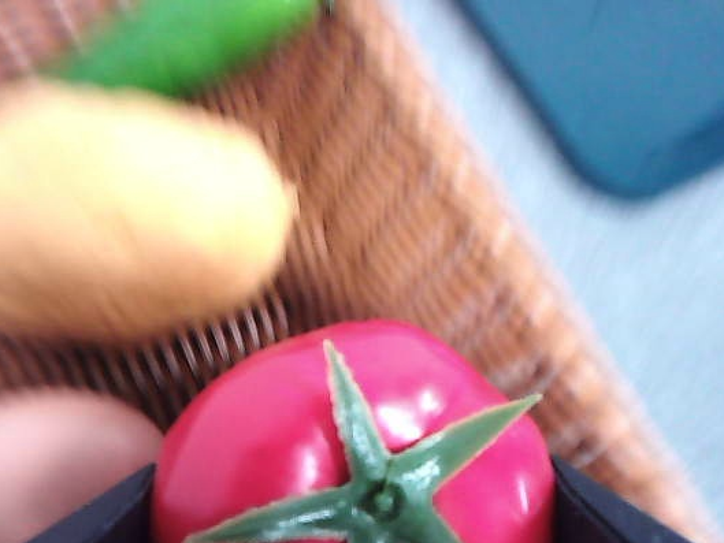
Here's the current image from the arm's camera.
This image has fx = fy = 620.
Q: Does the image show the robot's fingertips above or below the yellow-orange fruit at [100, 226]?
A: below
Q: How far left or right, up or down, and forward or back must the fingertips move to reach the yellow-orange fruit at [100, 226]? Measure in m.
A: left 0.062 m, then up 0.042 m, then forward 0.044 m
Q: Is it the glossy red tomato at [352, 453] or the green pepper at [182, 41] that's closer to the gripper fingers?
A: the glossy red tomato
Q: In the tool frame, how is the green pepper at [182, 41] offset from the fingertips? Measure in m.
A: left 0.052 m, then up 0.086 m, then forward 0.097 m
